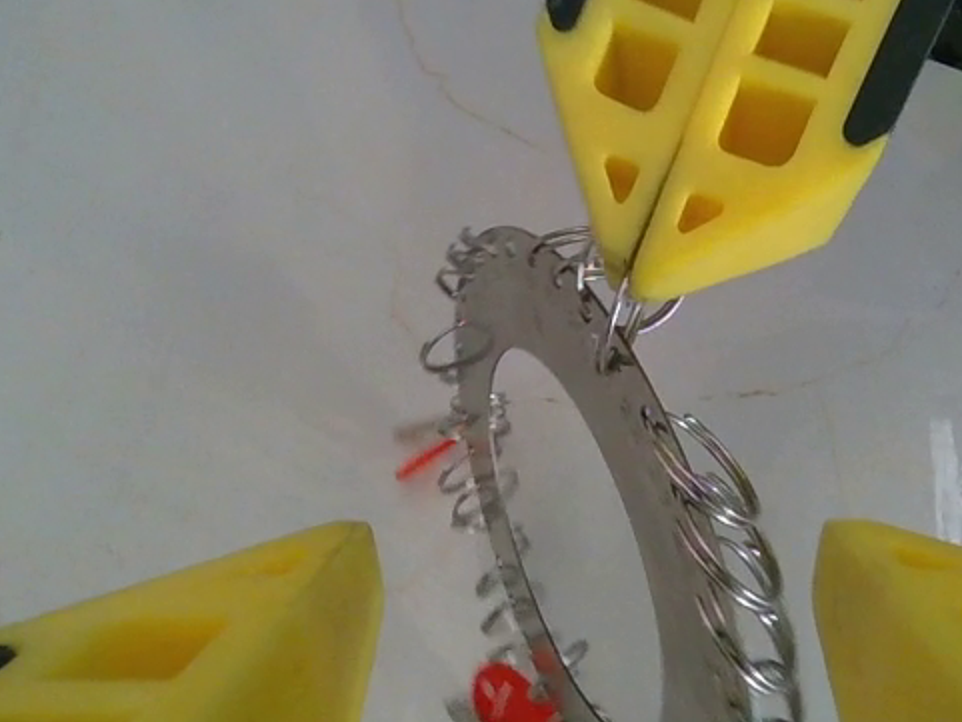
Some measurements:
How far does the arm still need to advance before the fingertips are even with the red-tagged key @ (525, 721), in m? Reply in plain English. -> The approach-axis offset between the TCP and the red-tagged key @ (525, 721) is 0.085 m.
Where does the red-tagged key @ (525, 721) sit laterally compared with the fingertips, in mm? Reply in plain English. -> Lining my fingers up with the red-tagged key @ (525, 721) takes a sideways move of 20 mm left.
